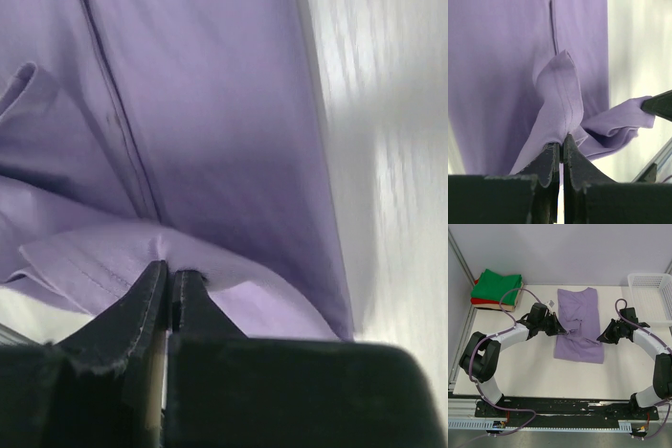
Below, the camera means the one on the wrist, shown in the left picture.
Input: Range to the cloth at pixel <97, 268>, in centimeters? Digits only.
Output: 16.9
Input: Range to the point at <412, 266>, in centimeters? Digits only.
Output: 18.5
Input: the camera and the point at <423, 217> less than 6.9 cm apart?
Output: no
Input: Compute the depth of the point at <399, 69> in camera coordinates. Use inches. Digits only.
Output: 5.9
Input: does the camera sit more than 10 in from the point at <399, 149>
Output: no
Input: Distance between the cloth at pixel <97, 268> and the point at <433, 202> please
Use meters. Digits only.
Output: 0.136
